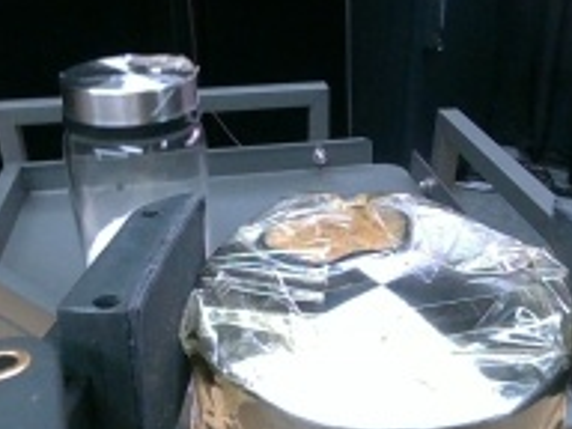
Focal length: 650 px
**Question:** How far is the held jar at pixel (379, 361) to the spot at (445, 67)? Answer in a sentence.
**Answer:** It's about 205.0 cm.

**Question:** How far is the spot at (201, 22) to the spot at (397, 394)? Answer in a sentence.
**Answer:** It's about 153.9 cm.

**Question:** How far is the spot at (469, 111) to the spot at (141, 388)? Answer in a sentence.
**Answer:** It's about 231.4 cm.

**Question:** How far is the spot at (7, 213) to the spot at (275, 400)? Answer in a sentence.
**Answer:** It's about 34.5 cm.

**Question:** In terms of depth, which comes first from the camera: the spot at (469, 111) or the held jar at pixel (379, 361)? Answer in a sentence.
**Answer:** The held jar at pixel (379, 361) is closer.

